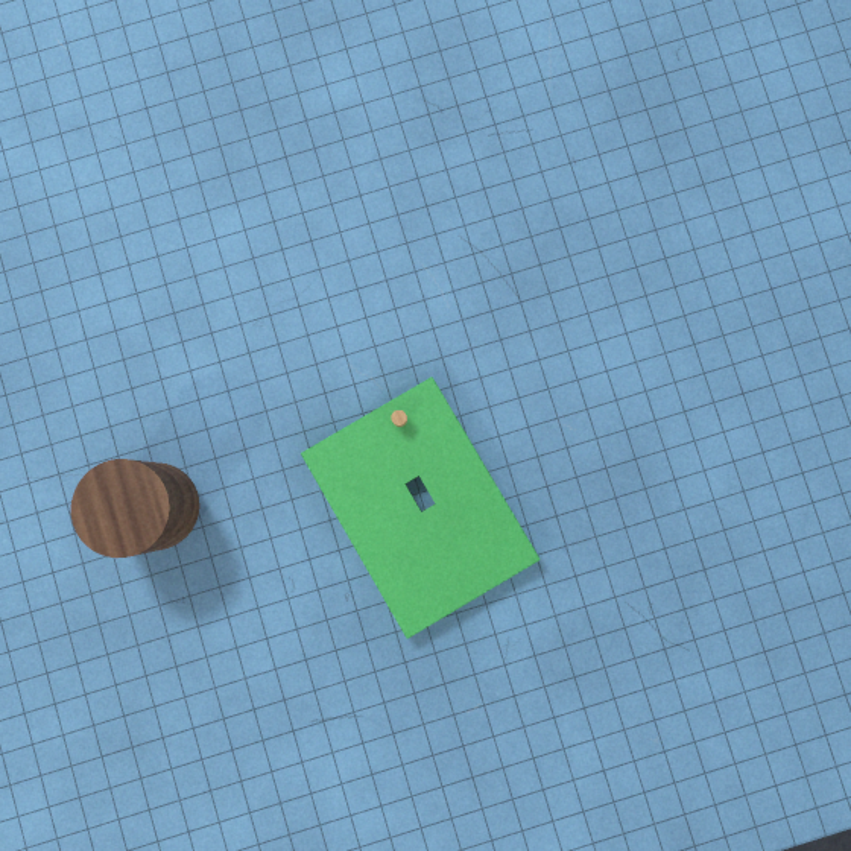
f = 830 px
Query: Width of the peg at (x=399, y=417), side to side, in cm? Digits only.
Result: 0.6
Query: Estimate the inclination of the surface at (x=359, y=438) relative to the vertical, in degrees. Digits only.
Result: 90
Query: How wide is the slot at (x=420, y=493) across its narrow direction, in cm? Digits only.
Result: 0.7
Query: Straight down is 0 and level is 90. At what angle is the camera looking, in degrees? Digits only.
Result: 5
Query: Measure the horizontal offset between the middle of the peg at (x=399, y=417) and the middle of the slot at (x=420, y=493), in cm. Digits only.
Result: 3.3
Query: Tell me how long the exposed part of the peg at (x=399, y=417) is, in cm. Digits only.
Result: 0.8
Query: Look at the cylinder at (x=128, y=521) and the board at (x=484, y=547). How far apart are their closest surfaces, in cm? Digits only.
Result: 4.8
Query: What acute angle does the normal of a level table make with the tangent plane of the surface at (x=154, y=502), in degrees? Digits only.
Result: 90
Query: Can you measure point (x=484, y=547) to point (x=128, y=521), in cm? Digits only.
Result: 14.2
